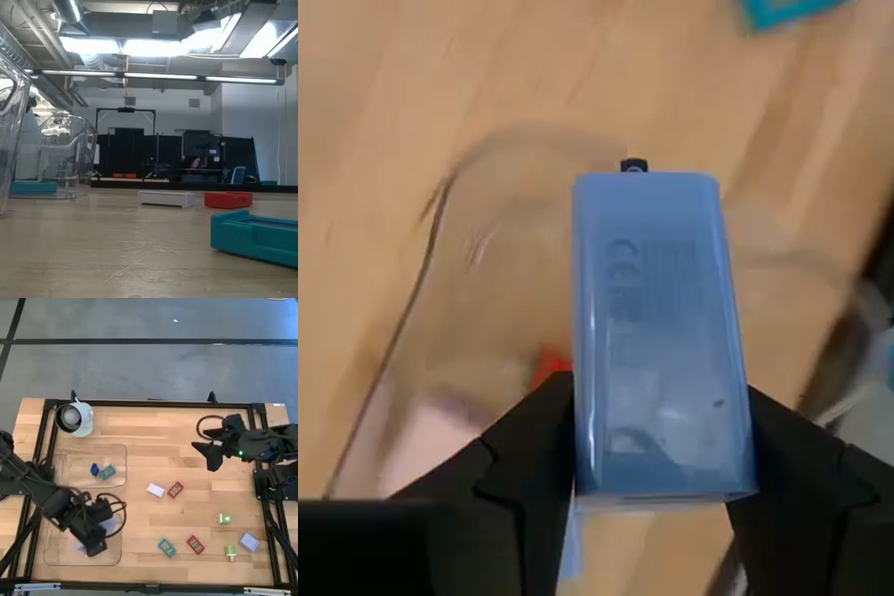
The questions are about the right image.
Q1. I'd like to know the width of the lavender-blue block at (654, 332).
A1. 0.027 meters

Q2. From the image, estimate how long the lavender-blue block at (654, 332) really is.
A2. 0.055 meters

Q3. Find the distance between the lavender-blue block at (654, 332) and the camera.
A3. 0.085 meters

